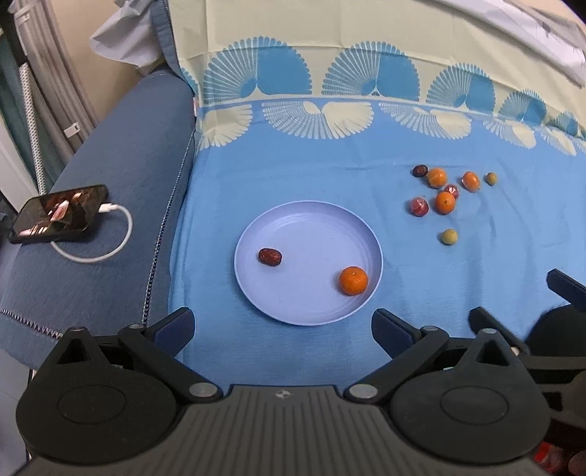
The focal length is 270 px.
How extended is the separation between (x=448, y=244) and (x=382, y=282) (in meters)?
0.137

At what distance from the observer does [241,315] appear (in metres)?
0.335

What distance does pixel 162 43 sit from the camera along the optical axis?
18.78 inches

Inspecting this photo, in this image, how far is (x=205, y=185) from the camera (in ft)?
1.581

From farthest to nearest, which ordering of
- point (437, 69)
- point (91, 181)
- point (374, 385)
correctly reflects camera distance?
point (437, 69)
point (91, 181)
point (374, 385)

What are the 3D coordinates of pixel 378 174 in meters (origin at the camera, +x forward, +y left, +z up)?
(0.478, -0.174, 0.132)

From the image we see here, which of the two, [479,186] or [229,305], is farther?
[479,186]

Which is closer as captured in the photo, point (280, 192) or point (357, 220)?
point (357, 220)

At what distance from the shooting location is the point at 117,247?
0.259m

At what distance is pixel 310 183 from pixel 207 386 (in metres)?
0.444

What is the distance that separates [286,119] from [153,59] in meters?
0.399

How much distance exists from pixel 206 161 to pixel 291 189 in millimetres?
198

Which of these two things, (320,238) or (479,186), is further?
(479,186)

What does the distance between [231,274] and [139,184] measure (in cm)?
18.4

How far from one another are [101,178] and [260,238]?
0.247 meters

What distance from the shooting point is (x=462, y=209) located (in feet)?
1.356

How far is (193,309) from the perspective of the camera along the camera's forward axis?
33.9 cm

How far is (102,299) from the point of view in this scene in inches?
9.15

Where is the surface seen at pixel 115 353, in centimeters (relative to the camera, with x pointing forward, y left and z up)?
(7.9, 6.2, -3.9)

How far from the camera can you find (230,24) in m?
0.462

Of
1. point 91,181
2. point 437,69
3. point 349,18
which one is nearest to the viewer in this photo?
point 91,181

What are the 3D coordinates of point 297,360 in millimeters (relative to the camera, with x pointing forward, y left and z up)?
(300, -15, -136)

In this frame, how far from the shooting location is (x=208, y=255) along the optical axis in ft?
1.284
